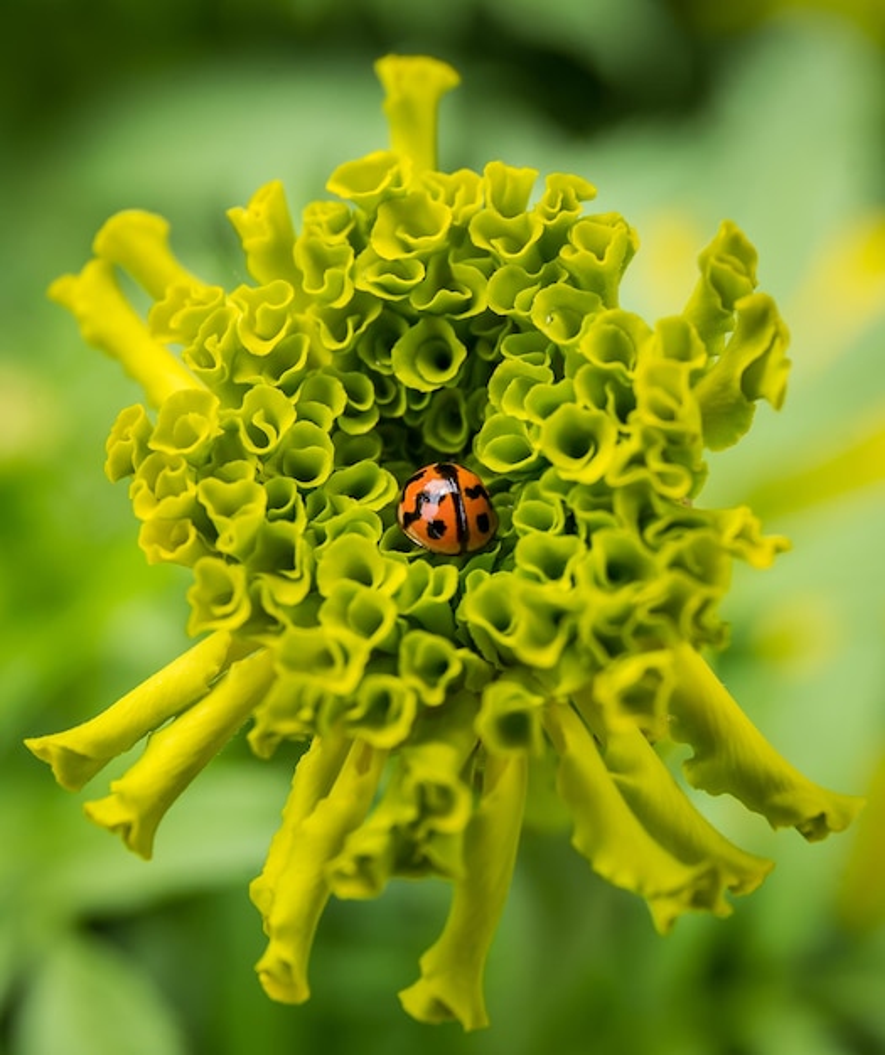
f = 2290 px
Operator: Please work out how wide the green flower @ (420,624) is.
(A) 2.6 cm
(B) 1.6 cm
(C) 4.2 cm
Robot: C
